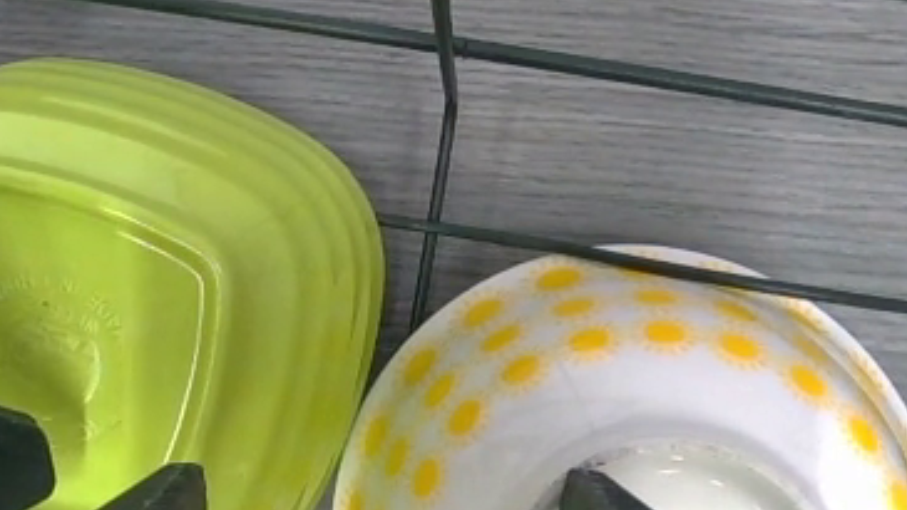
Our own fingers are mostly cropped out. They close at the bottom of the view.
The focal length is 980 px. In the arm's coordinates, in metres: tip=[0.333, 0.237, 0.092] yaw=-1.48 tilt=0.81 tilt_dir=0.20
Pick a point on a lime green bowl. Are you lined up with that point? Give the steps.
Lime green bowl: pixel (118, 255)
Going straight down, the gripper lands at: (395, 468)
Gap right in the picture ~ -0.043 m
Gap up in the picture ~ 0.038 m
Picture right, in the arm's axes = (cos(yaw), sin(yaw)) = (cos(-1.48), sin(-1.48)) = (0.091, -0.996)
Picture up, in the arm's axes = (-sin(yaw), cos(yaw)) = (0.996, 0.091)
Move = gap right * picture right + gap up * picture up = -0.043 * (0.091, -0.996) + 0.038 * (0.996, 0.091) = (0.034, 0.046) m
Goal = tip + move = (0.333, 0.237) + (0.034, 0.046) = (0.367, 0.283) m
Length of the move = sqrt(0.034**2 + 0.046**2) = 0.057 m
Lined up (within 0.02 m)? 0.057 >= 0.02, so no
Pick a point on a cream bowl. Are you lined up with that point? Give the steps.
Cream bowl: pixel (779, 444)
Going straight down, the gripper lands at: (395, 468)
Gap right in the picture ~ 0.067 m
Gap up in the picture ~ 0.006 m
Picture right, in the arm's axes = (cos(yaw), sin(yaw)) = (cos(-1.48), sin(-1.48)) = (0.091, -0.996)
Picture up, in the arm's axes = (-sin(yaw), cos(yaw)) = (0.996, 0.091)
Move = gap right * picture right + gap up * picture up = 0.067 * (0.091, -0.996) + 0.006 * (0.996, 0.091) = (0.012, -0.066) m
Goal = tip + move = (0.333, 0.237) + (0.012, -0.066) = (0.345, 0.171) m
Length of the move = sqrt(0.012**2 + (-0.066)**2) = 0.067 m
Lined up (within 0.02 m)? 0.067 >= 0.02, so no
